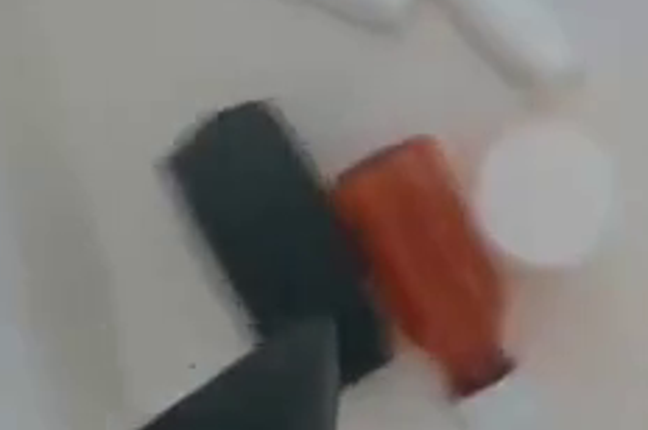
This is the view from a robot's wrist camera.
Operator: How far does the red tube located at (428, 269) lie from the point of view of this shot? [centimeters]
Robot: 29.0 cm
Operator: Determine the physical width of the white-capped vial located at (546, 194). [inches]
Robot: 1.7 in
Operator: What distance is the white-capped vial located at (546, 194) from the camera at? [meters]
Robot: 0.273 m
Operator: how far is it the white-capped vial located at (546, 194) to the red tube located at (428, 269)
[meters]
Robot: 0.046 m
